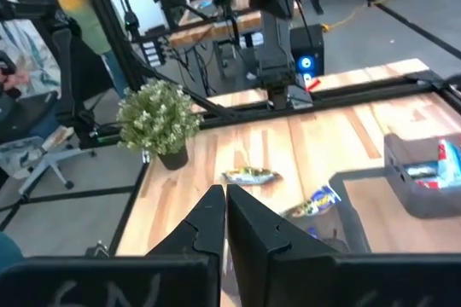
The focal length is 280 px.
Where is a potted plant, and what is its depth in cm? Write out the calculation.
Pixel: (158, 120)
Endpoints: (120, 108), (195, 134)
Size in the image = √((195 - 120)² + (134 - 108)²) = 79 px
Actual size ≈ 17.3 cm
Distance from the camera = focal length · actual size / size in the image = 280 · 17.3 / 79 = 61.3 cm
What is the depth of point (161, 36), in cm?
176.5
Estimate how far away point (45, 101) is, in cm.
211.4
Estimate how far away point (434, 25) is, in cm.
266.2
